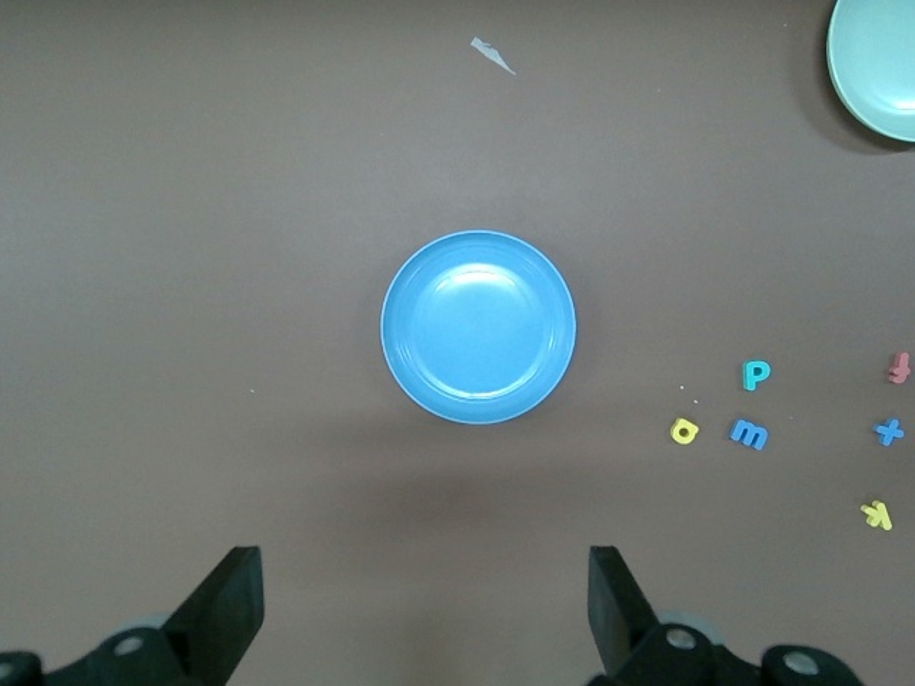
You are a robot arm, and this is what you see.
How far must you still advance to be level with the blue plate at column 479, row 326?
42 centimeters
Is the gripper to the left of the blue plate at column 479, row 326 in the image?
yes
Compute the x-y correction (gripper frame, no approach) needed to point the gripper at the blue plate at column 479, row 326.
3 centimeters to the right, 5 centimeters up
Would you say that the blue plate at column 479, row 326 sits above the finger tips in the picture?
yes
